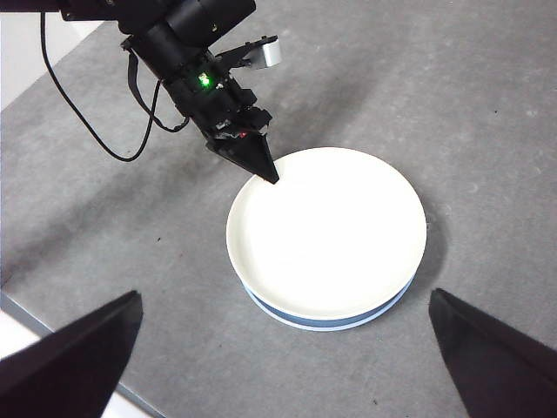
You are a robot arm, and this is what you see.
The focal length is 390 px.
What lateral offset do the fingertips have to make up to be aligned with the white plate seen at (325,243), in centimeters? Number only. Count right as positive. 4.3
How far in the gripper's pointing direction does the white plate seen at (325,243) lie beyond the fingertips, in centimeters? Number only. 27.2
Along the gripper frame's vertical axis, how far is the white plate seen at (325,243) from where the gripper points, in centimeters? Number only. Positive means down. 11.5
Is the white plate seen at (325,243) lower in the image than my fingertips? no
